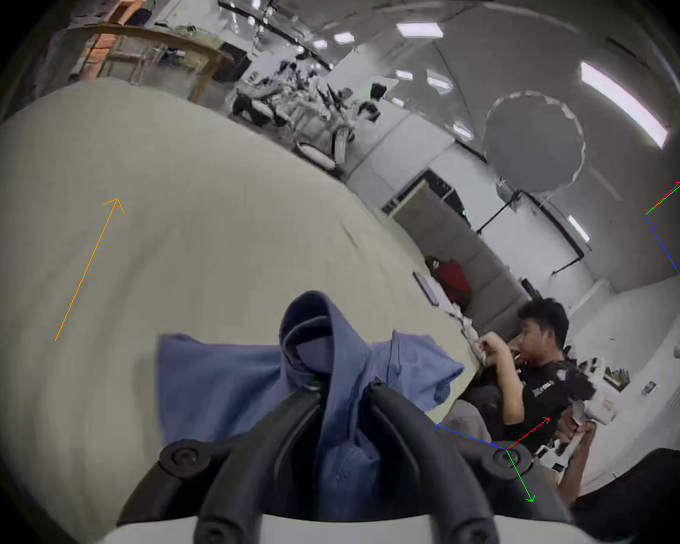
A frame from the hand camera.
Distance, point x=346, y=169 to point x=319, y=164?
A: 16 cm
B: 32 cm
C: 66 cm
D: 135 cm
D
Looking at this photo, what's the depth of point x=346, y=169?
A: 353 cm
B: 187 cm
A
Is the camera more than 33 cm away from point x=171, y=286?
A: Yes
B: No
B
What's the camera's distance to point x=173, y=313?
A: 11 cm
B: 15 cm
B
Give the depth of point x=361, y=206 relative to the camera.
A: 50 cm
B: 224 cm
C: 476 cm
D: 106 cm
D
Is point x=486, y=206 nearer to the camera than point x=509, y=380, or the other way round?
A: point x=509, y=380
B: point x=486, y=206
A
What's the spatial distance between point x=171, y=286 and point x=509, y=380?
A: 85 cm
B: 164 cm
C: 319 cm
A
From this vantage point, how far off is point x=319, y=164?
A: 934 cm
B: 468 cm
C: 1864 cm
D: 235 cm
D
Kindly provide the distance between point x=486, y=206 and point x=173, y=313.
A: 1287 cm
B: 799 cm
B
